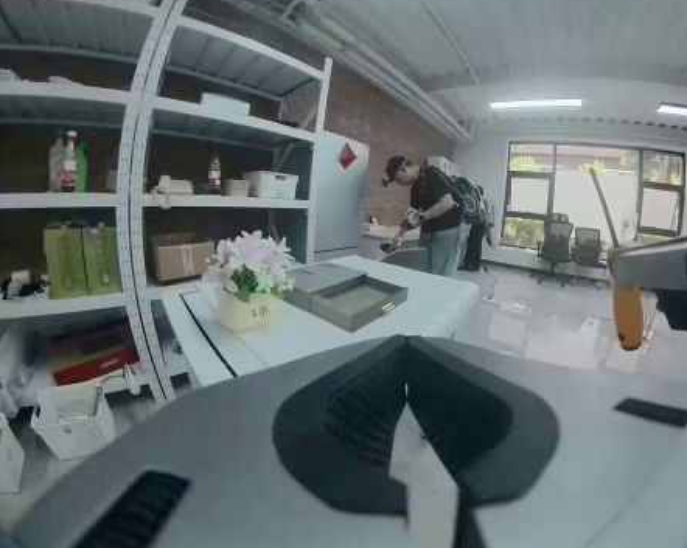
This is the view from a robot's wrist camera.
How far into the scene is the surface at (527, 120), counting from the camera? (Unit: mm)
The depth is 2828 millimeters.

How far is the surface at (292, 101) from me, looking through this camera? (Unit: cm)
The depth is 172.1 centimeters.

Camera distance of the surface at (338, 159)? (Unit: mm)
Somewhere near 1533 millimeters.

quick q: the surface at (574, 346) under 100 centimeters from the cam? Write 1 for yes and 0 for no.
0

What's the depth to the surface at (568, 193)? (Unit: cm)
Around 290.1 centimeters.

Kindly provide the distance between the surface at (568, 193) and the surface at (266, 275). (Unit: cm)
I get 507.3 centimeters.

